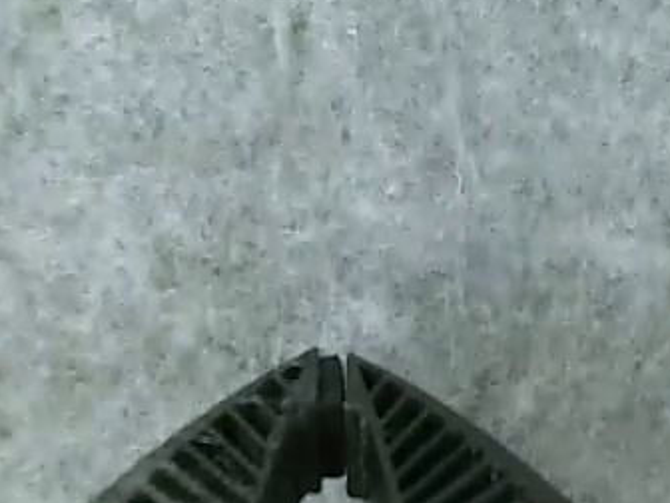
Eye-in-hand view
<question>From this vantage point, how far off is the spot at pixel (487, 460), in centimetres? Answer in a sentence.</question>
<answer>In camera coordinates, the spot at pixel (487, 460) has a depth of 10.8 cm.</answer>
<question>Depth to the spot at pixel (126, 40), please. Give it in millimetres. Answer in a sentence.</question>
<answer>Relative to the camera, the spot at pixel (126, 40) sits at a depth of 146 mm.</answer>
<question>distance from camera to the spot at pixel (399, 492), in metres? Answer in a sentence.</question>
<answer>The spot at pixel (399, 492) lies at roughly 0.106 m from the camera.</answer>
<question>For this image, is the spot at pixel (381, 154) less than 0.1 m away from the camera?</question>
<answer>Nope</answer>
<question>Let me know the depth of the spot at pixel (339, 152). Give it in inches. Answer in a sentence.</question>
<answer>From where the picture was taken, the spot at pixel (339, 152) is about 5.6 in away.</answer>
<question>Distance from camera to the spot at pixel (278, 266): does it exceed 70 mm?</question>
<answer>Yep</answer>
